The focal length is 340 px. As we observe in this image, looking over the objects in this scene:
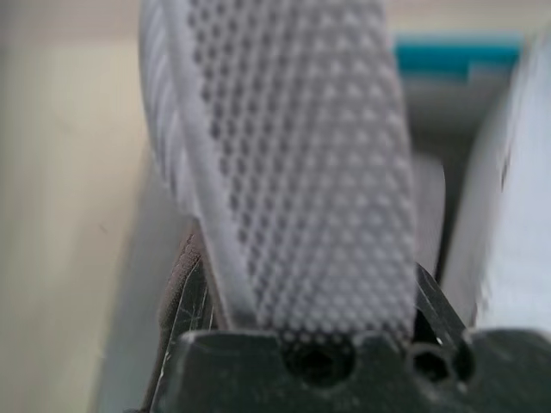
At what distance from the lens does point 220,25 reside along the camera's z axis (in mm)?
59

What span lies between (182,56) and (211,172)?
0.072 feet

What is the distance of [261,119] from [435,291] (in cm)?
5.6

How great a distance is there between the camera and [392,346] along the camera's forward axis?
0.191 ft

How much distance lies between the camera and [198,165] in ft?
0.216

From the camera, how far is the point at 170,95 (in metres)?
0.066

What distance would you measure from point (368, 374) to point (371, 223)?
25mm

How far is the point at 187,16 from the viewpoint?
6.1cm

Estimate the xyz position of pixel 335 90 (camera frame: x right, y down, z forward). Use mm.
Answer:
(11, -19, 56)

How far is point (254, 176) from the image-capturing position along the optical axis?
6.4 centimetres

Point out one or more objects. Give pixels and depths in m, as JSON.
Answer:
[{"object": "dotted pale sole", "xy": [302, 154], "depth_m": 0.061}]

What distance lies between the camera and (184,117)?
0.065 metres

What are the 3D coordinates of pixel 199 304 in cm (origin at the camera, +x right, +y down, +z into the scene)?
(-1.6, 2.2, 7.6)

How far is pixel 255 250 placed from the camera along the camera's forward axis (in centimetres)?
6.7
